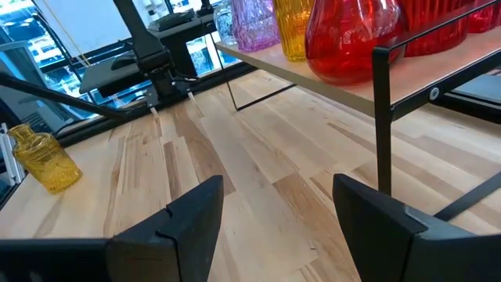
**Which direction would be a mistaken instruction for sliding from the tall pink-purple vase located at (254, 23) over to the red vase located at (352, 24) in this image, right or left?
(A) right (B) left**
B

**If the red vase located at (352, 24) and the tall pink-purple vase located at (254, 23) were slid sideways until both sat on one line of sight from the camera, which would block the view of the other, the tall pink-purple vase located at (254, 23) or the red vase located at (352, 24)?
(A) the tall pink-purple vase (B) the red vase**
B

**To line the tall pink-purple vase located at (254, 23) up vertically with the red vase located at (352, 24) in the picture, must the tall pink-purple vase located at (254, 23) slide to the right?
(A) yes (B) no**
A

